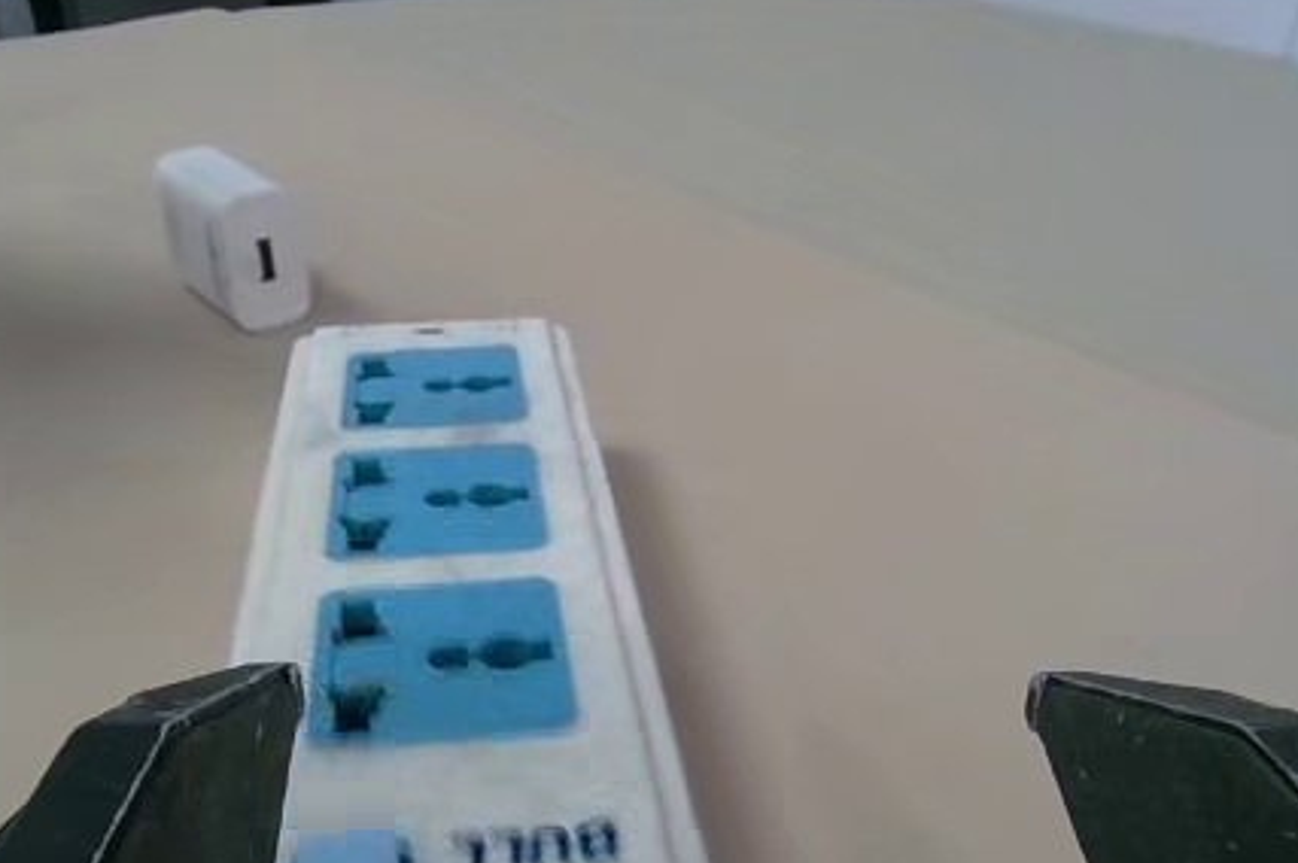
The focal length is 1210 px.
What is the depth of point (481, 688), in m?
0.158
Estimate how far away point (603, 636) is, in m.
0.168
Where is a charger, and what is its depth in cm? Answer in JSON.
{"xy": [238, 238], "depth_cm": 31.2}
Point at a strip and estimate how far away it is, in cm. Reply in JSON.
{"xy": [454, 615], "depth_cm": 17.2}
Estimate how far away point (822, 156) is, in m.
0.460
